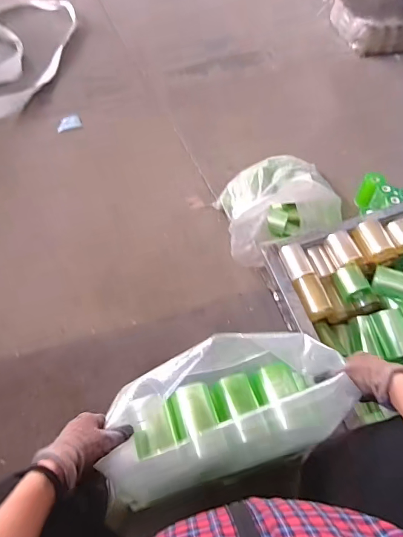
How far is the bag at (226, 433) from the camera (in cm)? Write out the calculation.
Opposite edges: (95, 468), (353, 382)
Physical span ≈ 39.7 cm
Apparent span = √((353 − 95)² + (468 − 382)²) = 272 px
Focal length ≈ 390 px
Depth = focal length × physical span ÷ apparent span = 390 × 39.7 ÷ 272 = 56.9 cm
